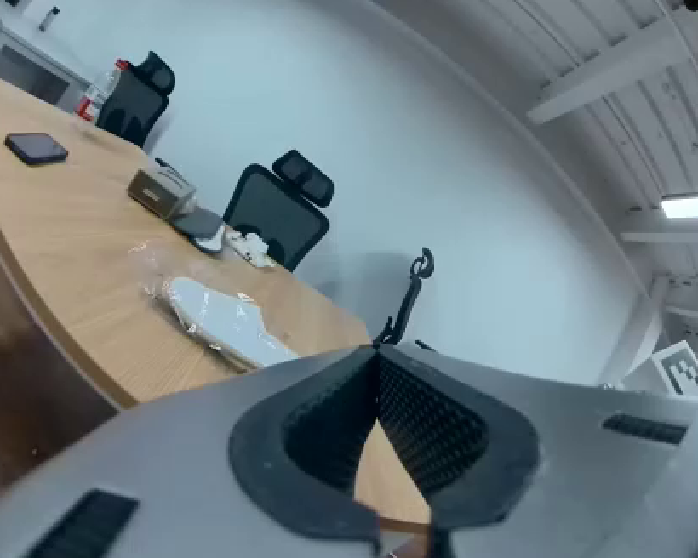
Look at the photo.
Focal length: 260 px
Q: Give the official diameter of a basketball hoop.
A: 18 inches (about 46 cm)
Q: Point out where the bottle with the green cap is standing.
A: The bottle's cap is red, not green; it's at the table's far left.
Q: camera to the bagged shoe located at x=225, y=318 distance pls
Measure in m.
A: about 0.36 m
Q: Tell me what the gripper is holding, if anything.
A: The gripper isn't holding anything.
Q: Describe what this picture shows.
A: A tilted view of a wooden table with a phone, a bottle, a small box and a white item in clear plastic, with black mesh chairs behind it against a pale wall.
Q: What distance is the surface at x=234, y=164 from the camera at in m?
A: about 1.57 m
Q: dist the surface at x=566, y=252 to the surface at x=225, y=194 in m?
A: about 2.98 m
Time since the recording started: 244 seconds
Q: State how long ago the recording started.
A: 244 seconds
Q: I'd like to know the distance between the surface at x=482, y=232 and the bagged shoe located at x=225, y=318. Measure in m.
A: about 1.99 m
